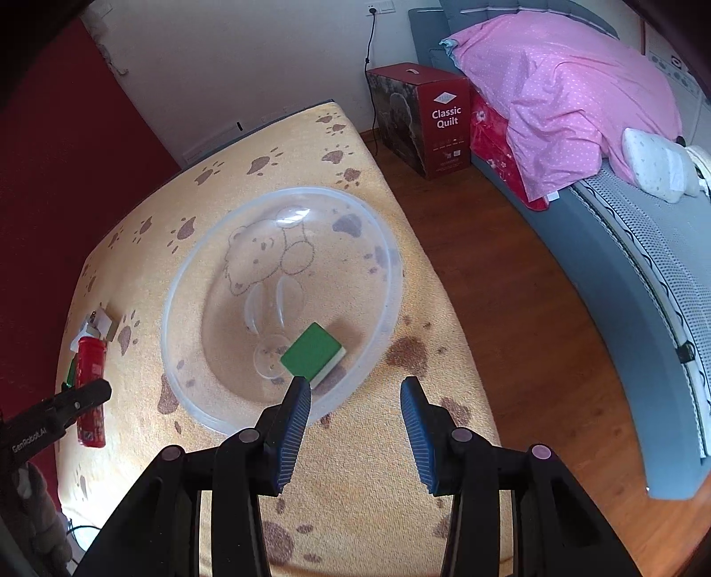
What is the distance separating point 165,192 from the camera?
418 millimetres

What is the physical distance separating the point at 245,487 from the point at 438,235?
113.5 centimetres

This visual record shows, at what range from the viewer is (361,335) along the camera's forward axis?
0.671ft

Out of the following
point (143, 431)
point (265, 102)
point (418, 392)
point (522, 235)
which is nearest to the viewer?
point (418, 392)

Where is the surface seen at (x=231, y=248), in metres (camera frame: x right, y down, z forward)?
(-0.142, -0.073, 0.281)

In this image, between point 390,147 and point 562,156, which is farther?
point 390,147

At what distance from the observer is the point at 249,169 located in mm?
352

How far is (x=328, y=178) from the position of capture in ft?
0.96

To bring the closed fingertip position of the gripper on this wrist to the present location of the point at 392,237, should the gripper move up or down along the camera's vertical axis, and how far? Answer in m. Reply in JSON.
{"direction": "up", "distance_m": 0.092}

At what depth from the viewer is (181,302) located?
0.784 feet

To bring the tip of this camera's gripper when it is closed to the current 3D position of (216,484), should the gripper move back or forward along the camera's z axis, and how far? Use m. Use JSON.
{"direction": "back", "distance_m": 0.074}

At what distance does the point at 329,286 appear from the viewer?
0.23m

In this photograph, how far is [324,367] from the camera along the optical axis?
18.5cm

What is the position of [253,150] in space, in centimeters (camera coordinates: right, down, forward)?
(-17.7, -27.6, 38.1)

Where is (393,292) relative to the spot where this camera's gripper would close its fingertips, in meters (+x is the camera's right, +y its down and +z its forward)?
(0.022, -0.050, 0.047)

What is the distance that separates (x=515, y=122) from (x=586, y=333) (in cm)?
82.7

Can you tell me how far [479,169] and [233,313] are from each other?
1.41 meters

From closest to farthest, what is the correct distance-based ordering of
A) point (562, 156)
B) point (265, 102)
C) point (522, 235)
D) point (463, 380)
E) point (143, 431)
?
1. point (463, 380)
2. point (143, 431)
3. point (562, 156)
4. point (522, 235)
5. point (265, 102)

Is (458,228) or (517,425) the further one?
(458,228)

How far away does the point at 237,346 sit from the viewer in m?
0.23

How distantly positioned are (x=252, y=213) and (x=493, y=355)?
0.83 meters

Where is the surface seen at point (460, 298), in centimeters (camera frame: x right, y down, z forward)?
(36.8, -5.1, 93.3)

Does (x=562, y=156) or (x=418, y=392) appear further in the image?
(x=562, y=156)

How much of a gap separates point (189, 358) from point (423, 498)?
24.1cm

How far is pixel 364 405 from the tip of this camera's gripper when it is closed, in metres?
0.06

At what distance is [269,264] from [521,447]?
872 millimetres

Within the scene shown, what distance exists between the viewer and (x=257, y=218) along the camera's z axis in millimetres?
284
